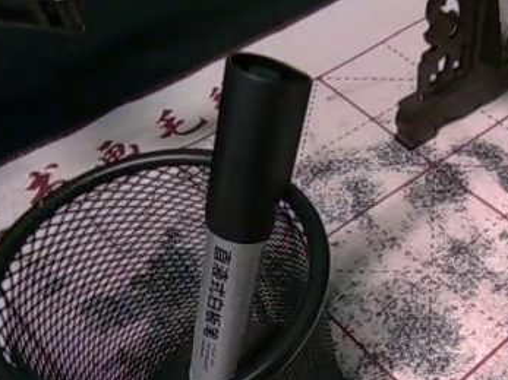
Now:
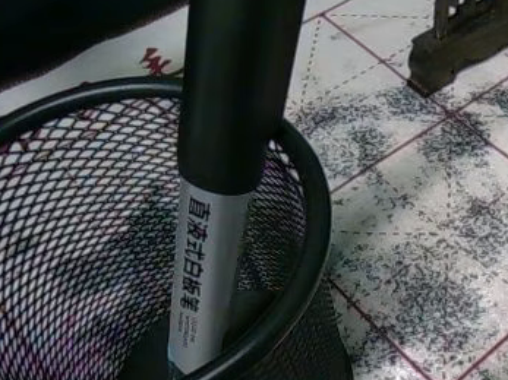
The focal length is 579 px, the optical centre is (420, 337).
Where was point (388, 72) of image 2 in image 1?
[378, 128]
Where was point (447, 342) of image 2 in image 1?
[431, 366]
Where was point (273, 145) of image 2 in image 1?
[282, 203]
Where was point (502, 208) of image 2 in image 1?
[479, 247]
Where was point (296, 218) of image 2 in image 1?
[299, 261]
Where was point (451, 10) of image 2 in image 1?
[432, 77]
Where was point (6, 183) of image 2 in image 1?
[62, 236]
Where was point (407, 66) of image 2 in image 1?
[394, 123]
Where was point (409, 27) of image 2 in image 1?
[395, 88]
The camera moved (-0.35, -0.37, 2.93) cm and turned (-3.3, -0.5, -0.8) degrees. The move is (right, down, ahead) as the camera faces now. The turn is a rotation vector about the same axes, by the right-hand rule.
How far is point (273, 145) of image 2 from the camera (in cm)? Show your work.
In image 1: (282, 203)
Lens distortion: small
Corrected for the turn = (282, 203) rotated by (3.3, 0.5, 0.8) degrees = (287, 166)
Disparity in y = 166 - 145 = 21 px
Pixels from centre = 166 - 337 = -171 px
Depth = (focal length * move down - pixels from centre * move ahead) / disparity = (579 * (-0.37) - (-171) * 2.93) / 21 = (-214.23 - (-501.03)) / 21 = 286.8 / 21 = 13.7 cm
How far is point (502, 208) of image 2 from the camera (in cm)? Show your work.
In image 1: (479, 247)
Lens distortion: small
Corrected for the turn = (479, 247) rotated by (3.3, 0.5, 0.8) degrees = (486, 213)
Disparity in x = 486 - 502 = -16 px
Pixels from centre = 486 - 420 = 66 px
Depth = (focal length * move right - pixels from centre * move ahead) / disparity = (579 * (-0.35) - 66 * 2.93) / (-16) = (-202.65 - 193.38) / (-16) = -396.03 / (-16) = 24.8 cm
